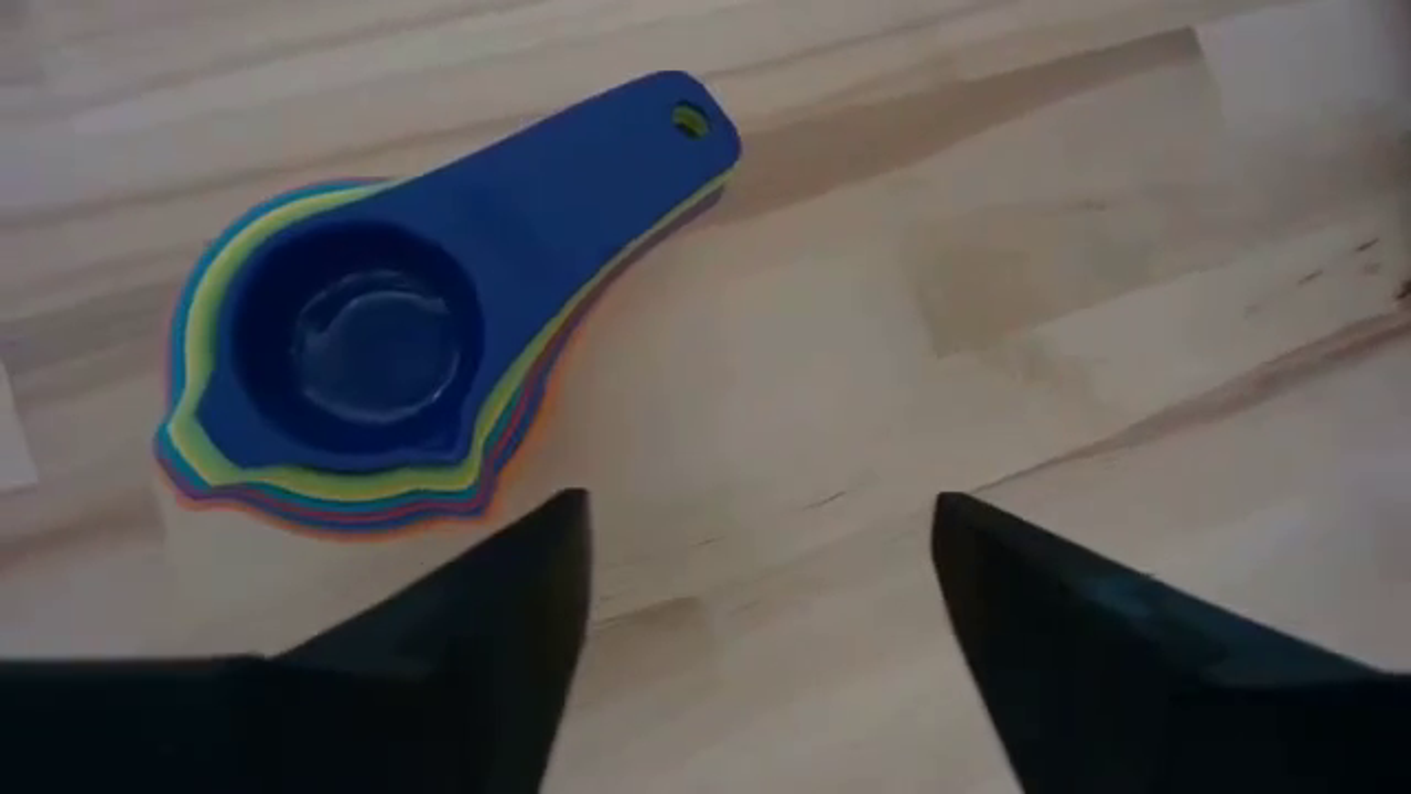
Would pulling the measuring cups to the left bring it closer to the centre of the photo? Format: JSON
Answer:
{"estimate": "no"}
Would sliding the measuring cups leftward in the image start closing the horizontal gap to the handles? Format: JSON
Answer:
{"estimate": "no"}
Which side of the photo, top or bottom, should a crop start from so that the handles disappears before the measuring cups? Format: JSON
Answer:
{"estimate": "top"}
